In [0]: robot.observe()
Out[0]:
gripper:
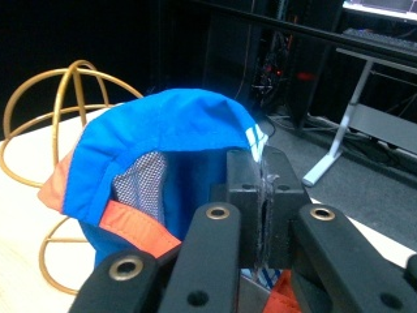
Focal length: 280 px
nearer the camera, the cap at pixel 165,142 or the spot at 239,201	spot at 239,201
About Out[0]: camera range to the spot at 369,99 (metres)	1.66
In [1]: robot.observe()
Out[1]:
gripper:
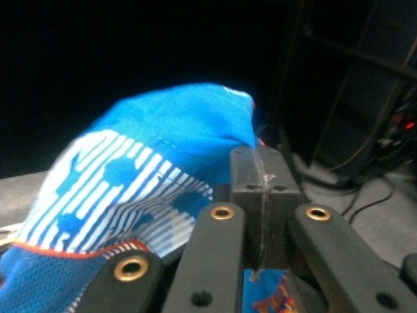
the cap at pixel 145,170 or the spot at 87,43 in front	cap at pixel 145,170
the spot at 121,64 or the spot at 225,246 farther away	spot at 121,64
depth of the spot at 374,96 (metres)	1.20
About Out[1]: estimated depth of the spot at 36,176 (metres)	1.26
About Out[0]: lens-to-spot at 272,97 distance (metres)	2.05
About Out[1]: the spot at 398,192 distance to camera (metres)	1.63
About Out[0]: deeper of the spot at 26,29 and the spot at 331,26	spot at 331,26
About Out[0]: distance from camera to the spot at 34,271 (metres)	0.37
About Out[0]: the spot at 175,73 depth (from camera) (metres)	1.63
